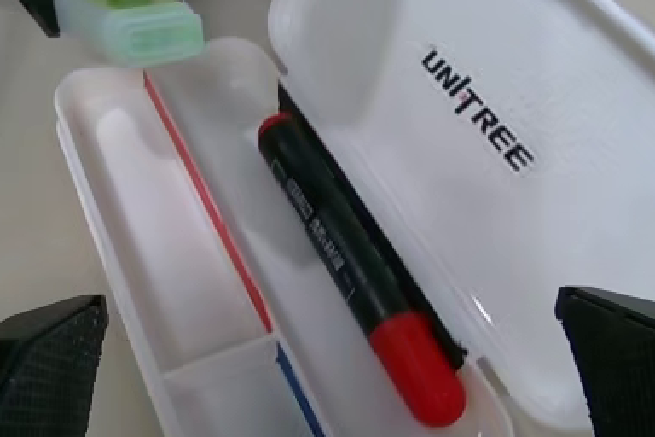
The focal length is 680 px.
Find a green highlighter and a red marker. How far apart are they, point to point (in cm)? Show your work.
Green highlighter: pixel (139, 28), depth ~ 18.1 cm
Red marker: pixel (399, 332), depth ~ 19.4 cm
Offset in the image plane ~ 11.0 cm
Depth offset = 19.4 - 18.1 = 1.3 cm
Straight-line distance = sqrt(offset in the image plane**2 + depth offset**2) = sqrt(11.0**2 + 1.3**2) = 11.1 cm
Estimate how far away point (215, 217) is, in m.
0.236
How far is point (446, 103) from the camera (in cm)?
20.5
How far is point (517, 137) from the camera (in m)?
0.184
